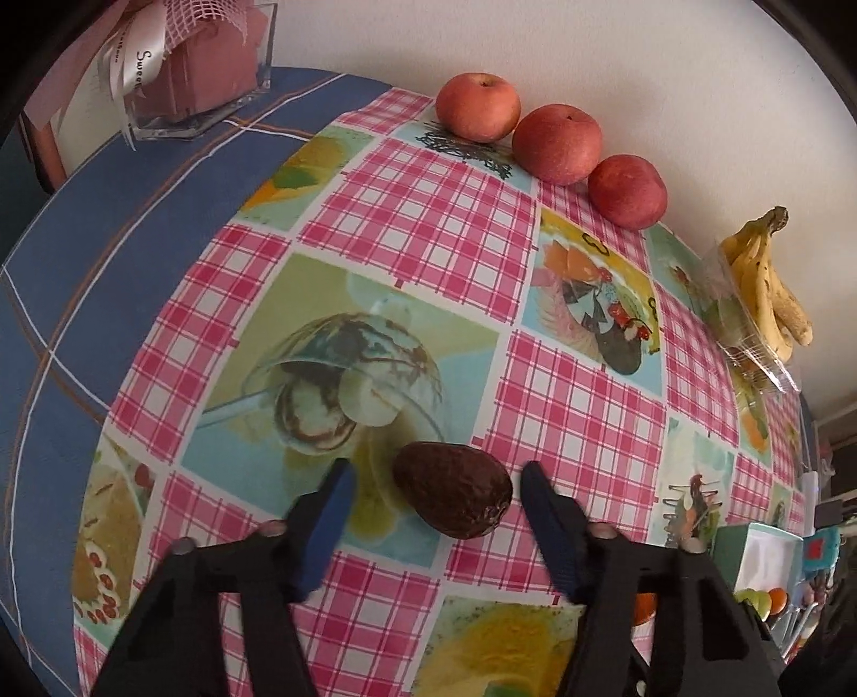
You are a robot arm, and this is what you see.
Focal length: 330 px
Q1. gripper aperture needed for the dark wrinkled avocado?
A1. 4.5 cm

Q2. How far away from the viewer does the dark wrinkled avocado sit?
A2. 10.7 cm or so.

